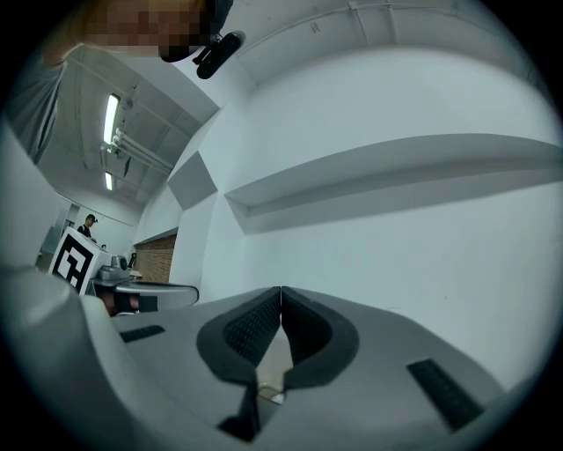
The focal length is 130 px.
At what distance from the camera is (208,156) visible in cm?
50.7

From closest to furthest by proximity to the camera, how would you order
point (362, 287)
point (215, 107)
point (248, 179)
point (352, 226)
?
point (362, 287) < point (352, 226) < point (248, 179) < point (215, 107)

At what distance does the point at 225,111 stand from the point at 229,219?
0.678m

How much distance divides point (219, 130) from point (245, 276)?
0.740 meters

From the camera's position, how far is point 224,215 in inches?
21.63

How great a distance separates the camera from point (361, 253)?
0.369 m

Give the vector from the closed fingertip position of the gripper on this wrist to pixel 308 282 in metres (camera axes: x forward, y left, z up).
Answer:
(0.313, -0.097, -0.141)

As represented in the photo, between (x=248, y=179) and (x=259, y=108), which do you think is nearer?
(x=248, y=179)

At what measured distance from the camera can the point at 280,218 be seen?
56.0 cm

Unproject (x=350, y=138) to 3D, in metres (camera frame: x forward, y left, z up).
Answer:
(0.329, -0.205, 0.255)

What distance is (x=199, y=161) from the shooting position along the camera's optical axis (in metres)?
0.495

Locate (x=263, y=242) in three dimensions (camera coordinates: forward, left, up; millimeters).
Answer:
(566, 77, -79)

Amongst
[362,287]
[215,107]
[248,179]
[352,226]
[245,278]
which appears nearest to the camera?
[362,287]

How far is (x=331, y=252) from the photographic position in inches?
16.40

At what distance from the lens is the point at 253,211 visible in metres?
0.652

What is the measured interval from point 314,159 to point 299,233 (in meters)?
0.263

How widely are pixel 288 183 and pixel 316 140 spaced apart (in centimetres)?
18.0

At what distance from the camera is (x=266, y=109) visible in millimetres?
695

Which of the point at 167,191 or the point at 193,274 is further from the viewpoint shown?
the point at 167,191

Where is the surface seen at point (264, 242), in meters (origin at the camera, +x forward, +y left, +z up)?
(0.563, 0.073, -0.078)

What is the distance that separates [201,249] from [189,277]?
0.136m

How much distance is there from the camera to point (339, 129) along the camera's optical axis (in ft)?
1.184

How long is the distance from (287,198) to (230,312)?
1.767 ft

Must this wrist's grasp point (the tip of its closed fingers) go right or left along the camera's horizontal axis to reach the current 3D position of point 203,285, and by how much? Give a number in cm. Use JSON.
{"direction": "left", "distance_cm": 27.1}

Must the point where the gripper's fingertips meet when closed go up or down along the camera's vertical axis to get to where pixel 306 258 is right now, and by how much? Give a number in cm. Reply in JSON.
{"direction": "down", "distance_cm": 6.6}

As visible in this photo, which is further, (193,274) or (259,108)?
(259,108)

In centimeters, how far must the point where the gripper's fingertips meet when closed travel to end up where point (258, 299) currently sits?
2.6
